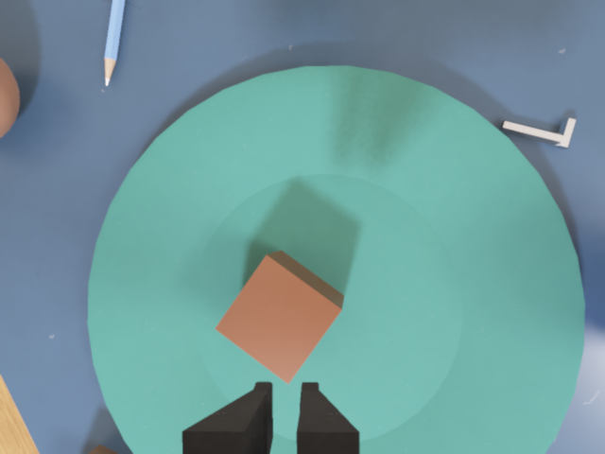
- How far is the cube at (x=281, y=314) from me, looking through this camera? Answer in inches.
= 8.3
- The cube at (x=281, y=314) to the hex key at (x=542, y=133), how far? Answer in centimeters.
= 16.2
